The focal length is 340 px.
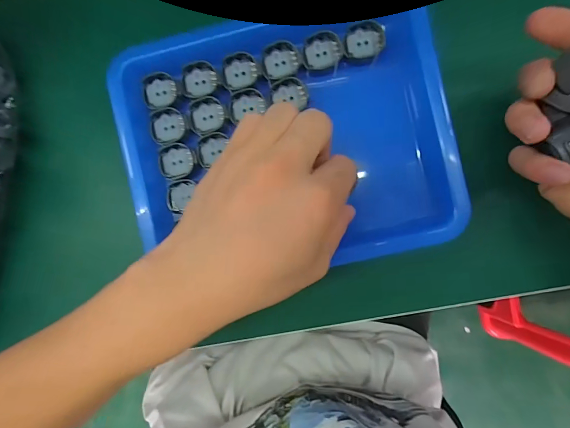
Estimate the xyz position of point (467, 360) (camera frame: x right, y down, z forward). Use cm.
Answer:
(49.6, 39.9, 92.8)

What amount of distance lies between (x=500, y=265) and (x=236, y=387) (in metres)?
0.267

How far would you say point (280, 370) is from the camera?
0.352 m

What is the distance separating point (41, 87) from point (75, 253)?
15.1 centimetres

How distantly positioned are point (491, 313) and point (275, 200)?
91.2cm

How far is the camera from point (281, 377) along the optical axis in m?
0.348

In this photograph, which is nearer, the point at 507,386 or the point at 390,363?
the point at 390,363

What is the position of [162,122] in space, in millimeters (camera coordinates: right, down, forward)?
(-90, -67, 248)

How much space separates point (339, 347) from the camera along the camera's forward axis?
1.179 feet

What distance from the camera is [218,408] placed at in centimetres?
33.6

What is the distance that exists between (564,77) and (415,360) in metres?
0.292

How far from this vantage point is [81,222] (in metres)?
0.328

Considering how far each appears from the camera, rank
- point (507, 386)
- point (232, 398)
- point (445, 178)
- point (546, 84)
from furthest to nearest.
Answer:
point (507, 386) → point (232, 398) → point (445, 178) → point (546, 84)

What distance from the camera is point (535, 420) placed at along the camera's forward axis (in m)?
0.859

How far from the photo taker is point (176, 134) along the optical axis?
24.9cm

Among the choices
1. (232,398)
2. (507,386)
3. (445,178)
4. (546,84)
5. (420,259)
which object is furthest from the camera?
(507,386)

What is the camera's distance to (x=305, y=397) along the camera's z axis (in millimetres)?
287

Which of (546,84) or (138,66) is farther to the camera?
(138,66)

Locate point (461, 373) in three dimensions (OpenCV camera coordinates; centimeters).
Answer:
(48.3, 43.6, 93.6)

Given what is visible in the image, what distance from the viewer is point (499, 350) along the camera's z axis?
0.887 meters

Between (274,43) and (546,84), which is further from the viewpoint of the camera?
(274,43)

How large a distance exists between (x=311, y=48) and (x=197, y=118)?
0.096m
